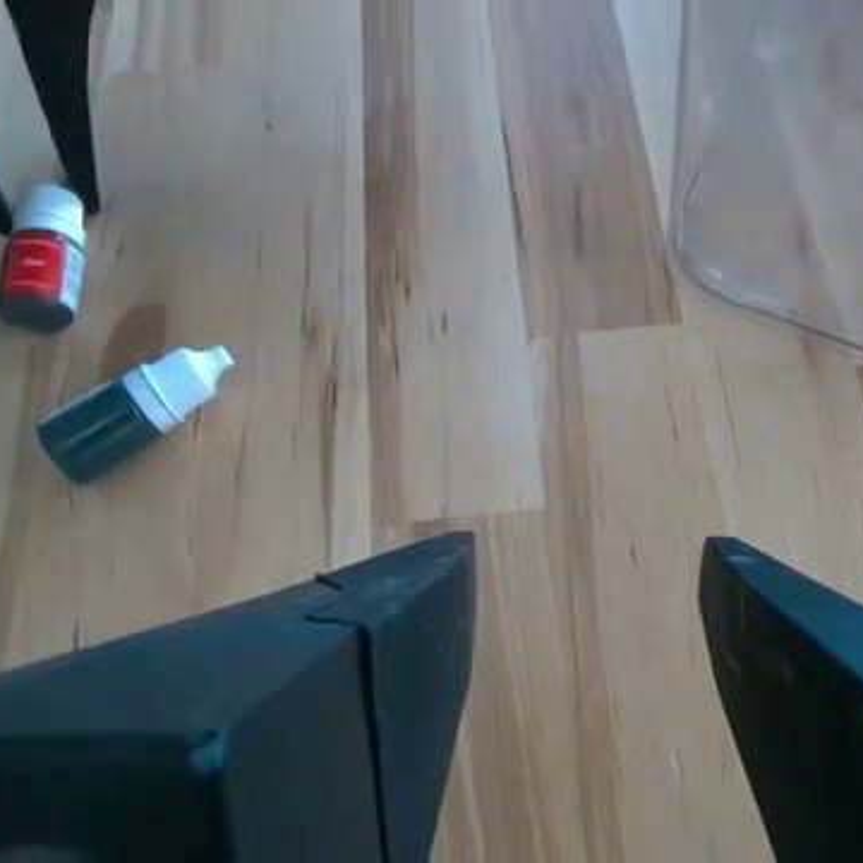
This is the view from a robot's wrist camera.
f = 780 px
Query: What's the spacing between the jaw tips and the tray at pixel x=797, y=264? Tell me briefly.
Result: The gap from the gripper tips to the tray at pixel x=797, y=264 is around 149 millimeters.
